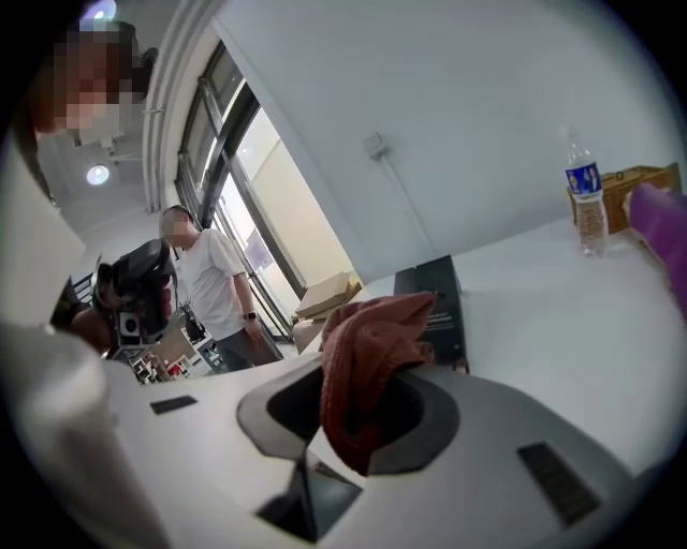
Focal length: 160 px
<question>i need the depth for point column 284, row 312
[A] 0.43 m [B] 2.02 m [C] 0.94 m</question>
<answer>[B] 2.02 m</answer>
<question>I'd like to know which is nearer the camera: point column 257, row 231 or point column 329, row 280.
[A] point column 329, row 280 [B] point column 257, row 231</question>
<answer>[A] point column 329, row 280</answer>
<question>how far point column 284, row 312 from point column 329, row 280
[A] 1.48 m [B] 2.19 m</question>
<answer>[A] 1.48 m</answer>
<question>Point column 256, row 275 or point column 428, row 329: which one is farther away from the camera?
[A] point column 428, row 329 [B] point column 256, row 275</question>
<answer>[B] point column 256, row 275</answer>
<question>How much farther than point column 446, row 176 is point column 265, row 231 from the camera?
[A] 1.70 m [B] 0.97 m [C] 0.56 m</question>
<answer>[B] 0.97 m</answer>
